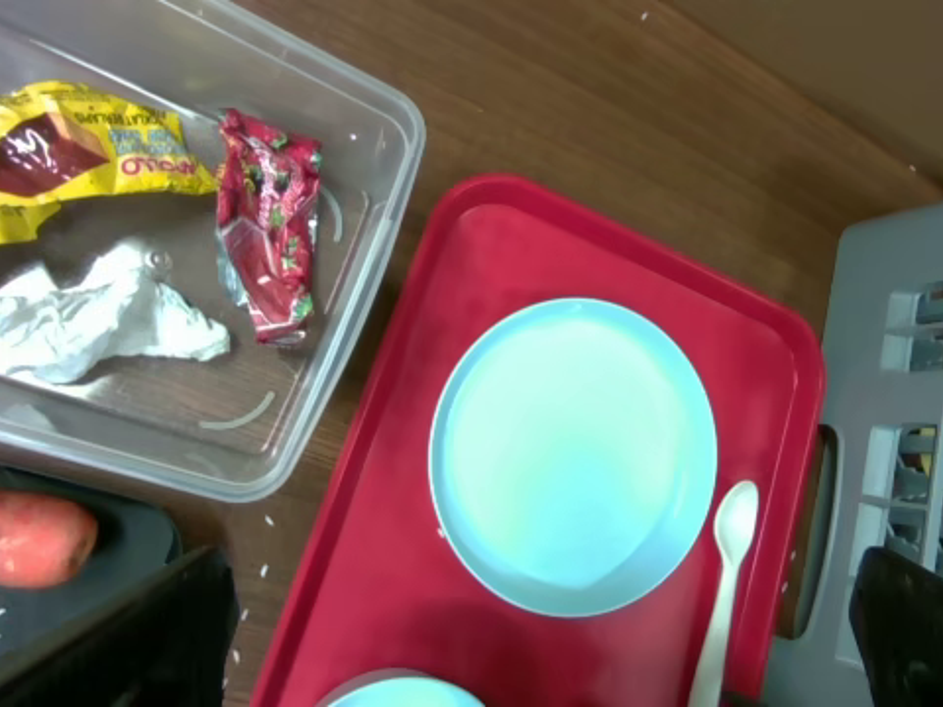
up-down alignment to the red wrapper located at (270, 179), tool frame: Up by 0.4 inches
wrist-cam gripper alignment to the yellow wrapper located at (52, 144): Left by 8.4 inches, then up by 1.4 inches
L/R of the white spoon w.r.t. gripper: Right
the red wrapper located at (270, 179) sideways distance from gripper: Left by 5.7 inches
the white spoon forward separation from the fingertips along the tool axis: 10.4 inches
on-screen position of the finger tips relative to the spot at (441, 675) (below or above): Above
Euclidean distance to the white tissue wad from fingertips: 11.2 inches
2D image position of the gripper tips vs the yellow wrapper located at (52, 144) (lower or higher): Lower
